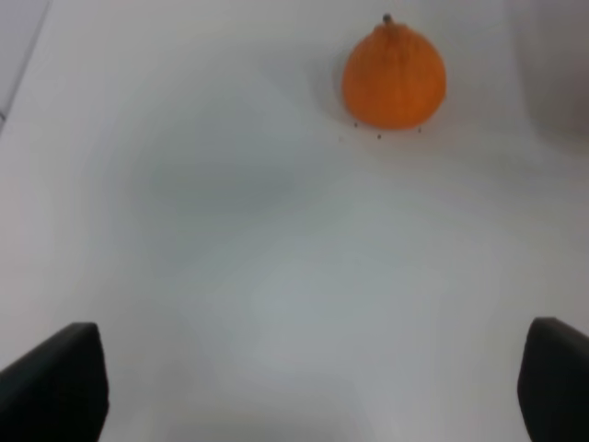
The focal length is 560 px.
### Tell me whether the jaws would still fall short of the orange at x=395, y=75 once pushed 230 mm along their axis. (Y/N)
Y.

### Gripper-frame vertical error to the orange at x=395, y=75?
14 mm up.

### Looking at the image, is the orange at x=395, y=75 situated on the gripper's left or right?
Right.

